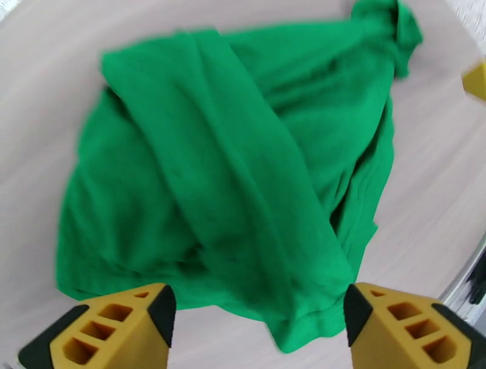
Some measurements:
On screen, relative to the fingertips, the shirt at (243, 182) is higher.
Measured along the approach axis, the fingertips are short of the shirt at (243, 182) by 0.07 m.
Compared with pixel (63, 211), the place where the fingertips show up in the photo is lower.
